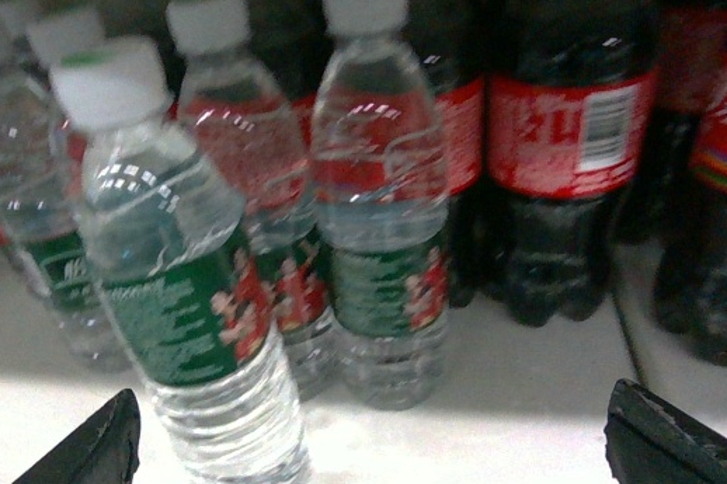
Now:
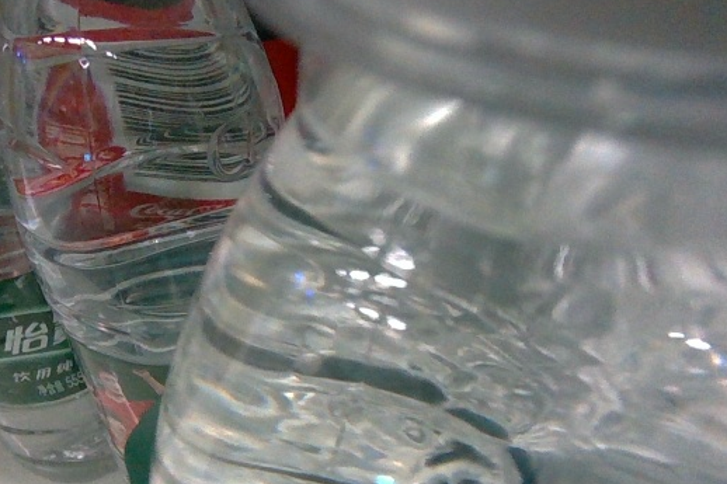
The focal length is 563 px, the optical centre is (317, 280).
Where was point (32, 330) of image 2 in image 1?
[78, 262]
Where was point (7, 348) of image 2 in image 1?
[66, 274]
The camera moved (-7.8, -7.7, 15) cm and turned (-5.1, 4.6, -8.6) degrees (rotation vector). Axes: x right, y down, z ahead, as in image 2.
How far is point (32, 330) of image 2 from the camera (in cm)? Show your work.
In image 1: (78, 262)
Lens distortion: small
With the camera's turn undone = (78, 262) rotated by (5.1, -4.6, 8.6) degrees = (30, 169)
Parallax in y = 169 − 330 = -161 px
Pixels from centre = 169 − 280 = -111 px
Depth = (focal length × move down − pixels from centre × move ahead) / parallax = (563 × (-7.7) − (-111) × 15) / (-161) = (-4335.1 − (-1665)) / (-161) = -2670.1 / (-161) = 16.6 cm
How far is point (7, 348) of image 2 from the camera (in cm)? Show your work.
In image 1: (66, 274)
Lens distortion: small
With the camera's turn undone = (66, 274) rotated by (5.1, -4.6, 8.6) degrees = (15, 180)
Parallax in y = 180 − 348 = -168 px
Pixels from centre = 180 − 280 = -100 px
Depth = (focal length × move down − pixels from centre × move ahead) / parallax = (563 × (-7.7) − (-100) × 15) / (-168) = (-4335.1 − (-1500)) / (-168) = -2835.1 / (-168) = 16.9 cm
